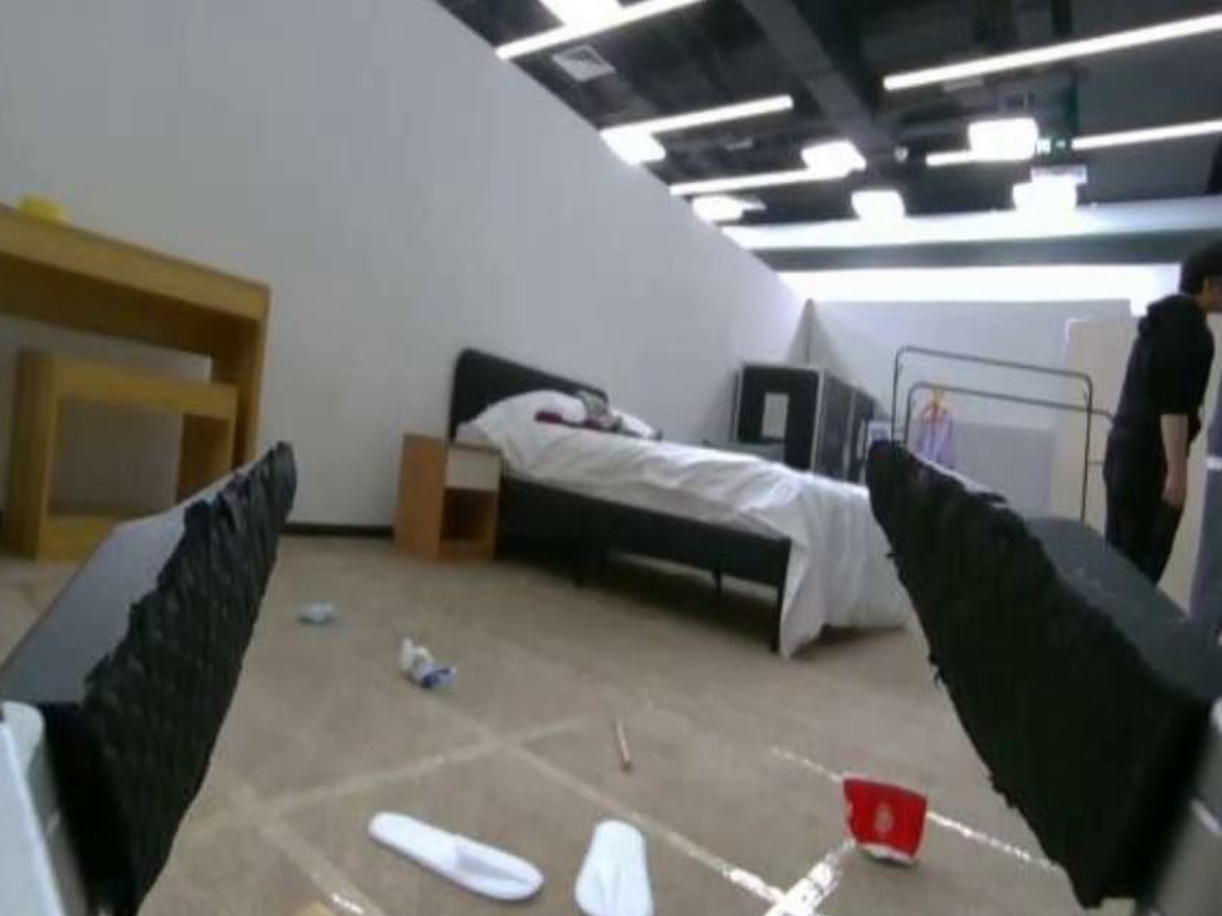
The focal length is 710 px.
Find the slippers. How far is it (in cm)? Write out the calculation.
Position in the image: (455, 857)
Edges: (368, 828), (540, 891)
Apparent span = sqrt((540 - 368)^2 + (891 - 828)^2) = 183 px
Real span: about 26.0 cm
Depth = focal length * real span / apparent span = 710 * 26.0 / 183 = 100.9 cm
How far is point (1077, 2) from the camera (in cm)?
529.9
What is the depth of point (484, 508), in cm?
342.5
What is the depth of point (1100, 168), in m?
7.036
